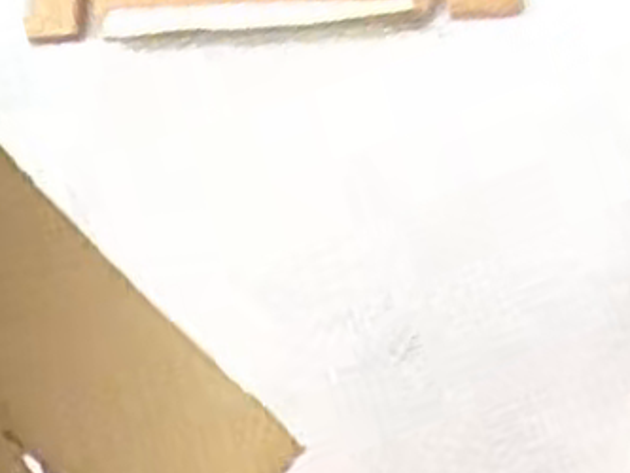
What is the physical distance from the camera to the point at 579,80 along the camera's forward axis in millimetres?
508

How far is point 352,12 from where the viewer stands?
536 millimetres

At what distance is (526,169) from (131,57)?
161 mm

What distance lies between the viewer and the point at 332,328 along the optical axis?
43.1cm

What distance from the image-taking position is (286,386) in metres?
0.410

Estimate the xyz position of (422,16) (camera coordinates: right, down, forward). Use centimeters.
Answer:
(4.2, -8.7, 53.2)

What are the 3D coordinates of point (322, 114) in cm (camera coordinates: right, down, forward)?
(0.3, -4.5, 49.6)

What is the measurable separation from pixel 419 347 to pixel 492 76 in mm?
131

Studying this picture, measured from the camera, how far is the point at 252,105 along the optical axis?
502 mm

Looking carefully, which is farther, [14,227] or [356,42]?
[356,42]

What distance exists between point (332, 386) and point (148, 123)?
0.456 ft

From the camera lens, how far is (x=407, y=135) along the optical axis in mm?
490

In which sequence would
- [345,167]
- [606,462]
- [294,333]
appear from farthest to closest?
[345,167] → [294,333] → [606,462]

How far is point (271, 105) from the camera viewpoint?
500mm

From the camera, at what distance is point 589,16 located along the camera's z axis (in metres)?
0.532

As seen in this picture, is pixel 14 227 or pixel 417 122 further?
pixel 417 122

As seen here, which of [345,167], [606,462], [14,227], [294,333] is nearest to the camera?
[14,227]

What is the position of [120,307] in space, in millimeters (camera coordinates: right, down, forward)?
(-27, 10, 185)

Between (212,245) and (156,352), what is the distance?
0.267 m

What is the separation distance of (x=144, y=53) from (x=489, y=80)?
0.134m

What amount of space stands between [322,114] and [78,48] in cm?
10.6

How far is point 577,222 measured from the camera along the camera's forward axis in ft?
1.518

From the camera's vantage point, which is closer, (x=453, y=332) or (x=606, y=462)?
(x=606, y=462)
